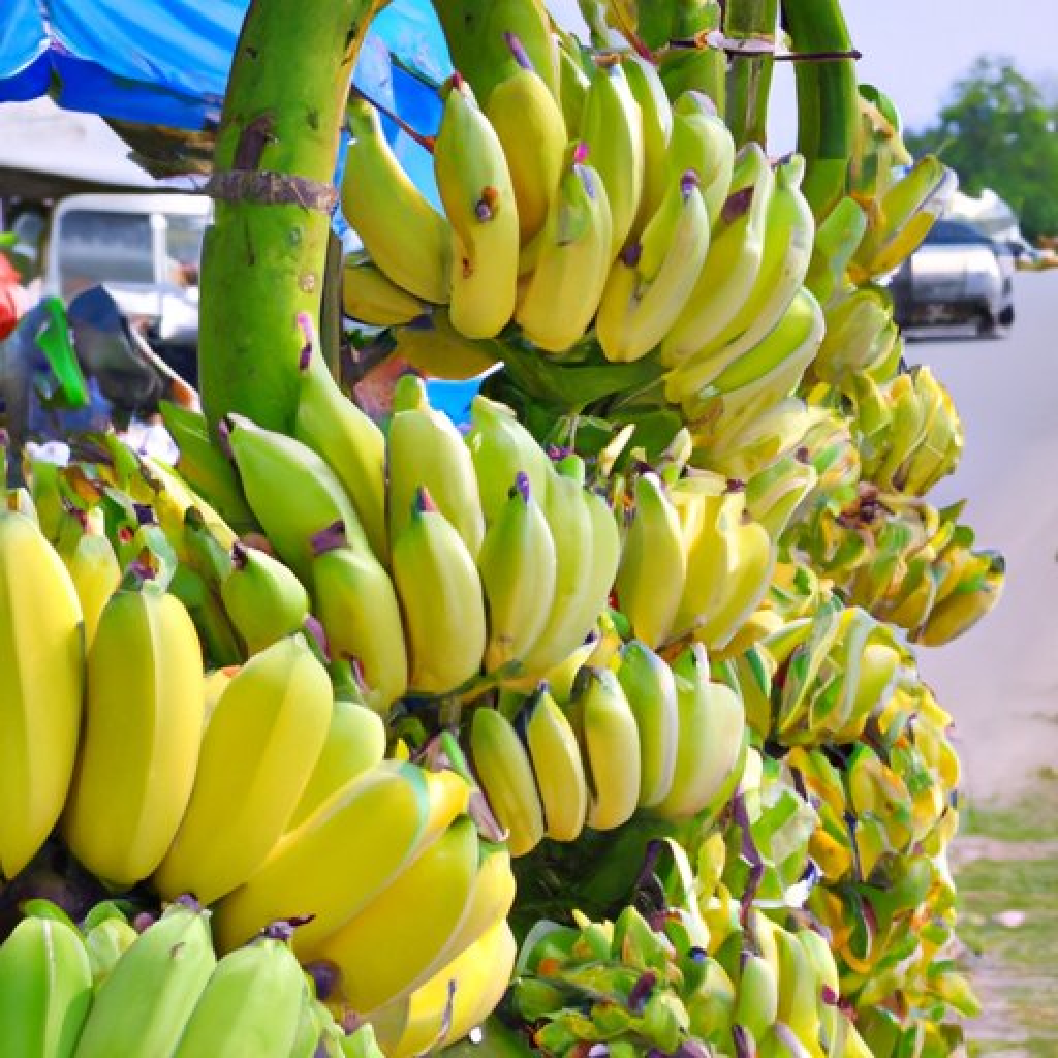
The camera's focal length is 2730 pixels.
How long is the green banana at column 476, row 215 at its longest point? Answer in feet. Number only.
0.5

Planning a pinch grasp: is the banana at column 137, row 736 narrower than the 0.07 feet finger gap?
no

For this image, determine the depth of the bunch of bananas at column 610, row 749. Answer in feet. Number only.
4.8

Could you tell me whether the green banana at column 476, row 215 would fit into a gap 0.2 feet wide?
yes

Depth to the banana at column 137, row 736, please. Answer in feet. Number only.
3.9

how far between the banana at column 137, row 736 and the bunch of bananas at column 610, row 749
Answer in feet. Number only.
1.1

